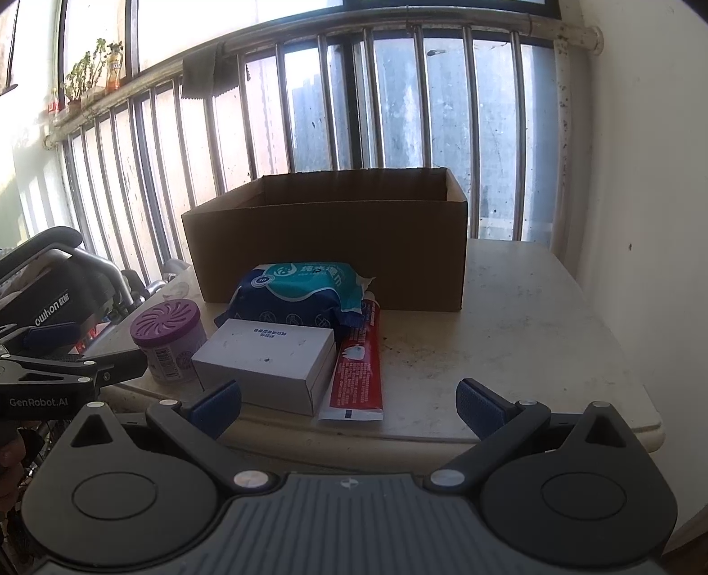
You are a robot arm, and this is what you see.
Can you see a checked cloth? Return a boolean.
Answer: False
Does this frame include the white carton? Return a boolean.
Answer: True
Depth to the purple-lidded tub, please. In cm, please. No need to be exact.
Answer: 24cm.
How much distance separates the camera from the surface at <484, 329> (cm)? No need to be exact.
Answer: 29cm.
